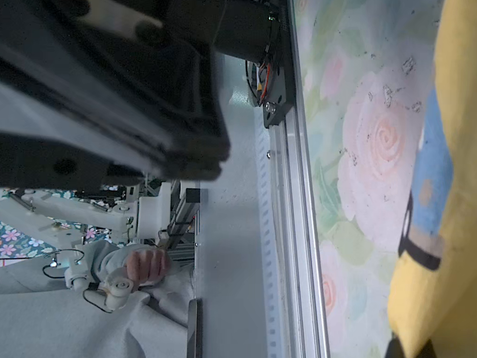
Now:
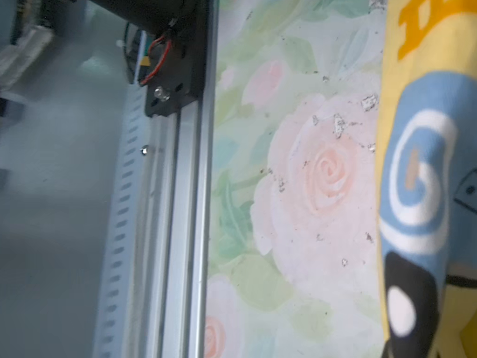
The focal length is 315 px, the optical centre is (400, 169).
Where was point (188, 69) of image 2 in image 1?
[282, 83]
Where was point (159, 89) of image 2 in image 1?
[268, 105]
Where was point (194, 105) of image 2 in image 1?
[292, 110]
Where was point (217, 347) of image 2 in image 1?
[331, 297]
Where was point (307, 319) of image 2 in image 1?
[386, 268]
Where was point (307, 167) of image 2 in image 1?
[370, 139]
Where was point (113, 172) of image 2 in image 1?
[256, 176]
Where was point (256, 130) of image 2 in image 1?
[332, 118]
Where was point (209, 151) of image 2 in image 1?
[306, 144]
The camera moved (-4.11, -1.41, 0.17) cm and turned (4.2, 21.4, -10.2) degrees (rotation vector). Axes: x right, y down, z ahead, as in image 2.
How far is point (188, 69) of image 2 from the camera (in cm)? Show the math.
Same point in image 1: (282, 83)
Lens distortion: small, but non-square pixels can throw off triangulation
Estimated depth ≈ 28.0 cm
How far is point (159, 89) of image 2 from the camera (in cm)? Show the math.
Same point in image 1: (268, 105)
Lens distortion: small, but non-square pixels can throw off triangulation
Estimated depth ≈ 28.3 cm
